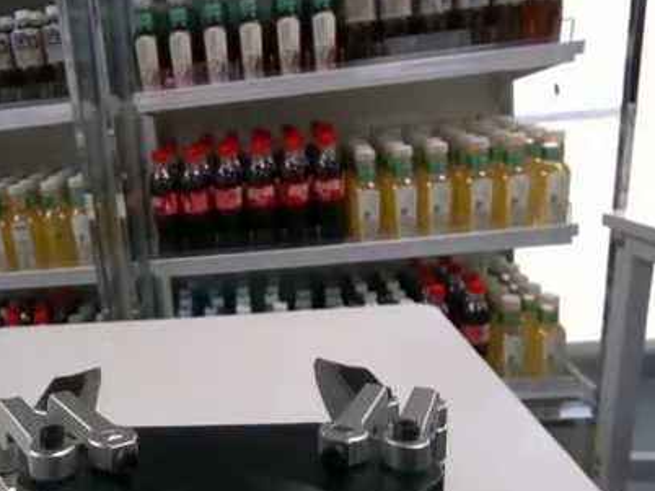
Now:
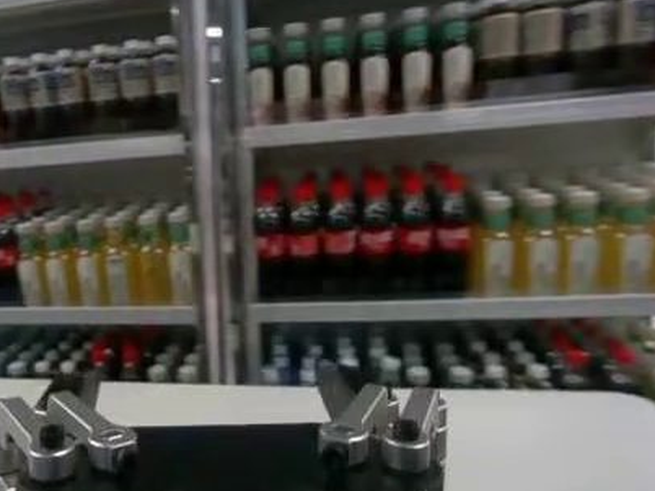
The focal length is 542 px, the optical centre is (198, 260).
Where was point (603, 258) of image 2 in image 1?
[455, 201]
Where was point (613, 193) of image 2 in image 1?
[463, 143]
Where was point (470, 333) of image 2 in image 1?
[355, 276]
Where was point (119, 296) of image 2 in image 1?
[27, 261]
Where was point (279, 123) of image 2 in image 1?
[166, 88]
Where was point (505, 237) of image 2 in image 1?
[372, 187]
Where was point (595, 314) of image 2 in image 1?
[455, 251]
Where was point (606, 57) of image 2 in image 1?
[451, 21]
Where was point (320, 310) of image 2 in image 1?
[214, 262]
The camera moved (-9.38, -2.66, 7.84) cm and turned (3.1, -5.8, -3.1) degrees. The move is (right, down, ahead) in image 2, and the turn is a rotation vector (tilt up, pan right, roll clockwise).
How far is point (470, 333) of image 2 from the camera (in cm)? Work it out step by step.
Same point in image 1: (355, 276)
Lens distortion: small
Without the rotation = (355, 276) rotated by (-3.1, 5.8, 3.1) degrees = (415, 317)
Disparity in x = 415 - 470 = -55 px
Pixels from centre = 415 - 198 = 217 px
Depth = (focal length · move right - pixels from centre · move ahead) / disparity = (542 · (-9.38) - 217 · 7.84) / (-55) = (-5083.96 - 1701.28) / (-55) = -6785.24 / (-55) = 123.4 cm
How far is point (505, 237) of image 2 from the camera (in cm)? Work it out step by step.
Same point in image 1: (372, 187)
Lens distortion: small
Without the rotation = (372, 187) rotated by (-3.1, 5.8, 3.1) degrees = (437, 226)
Disparity in x = 437 - 505 = -68 px
Pixels from centre = 437 - 198 = 239 px
Depth = (focal length · move right - pixels from centre · move ahead) / disparity = (542 · (-9.38) - 239 · 7.84) / (-68) = (-5083.96 - 1873.76) / (-68) = -6957.72 / (-68) = 102.3 cm
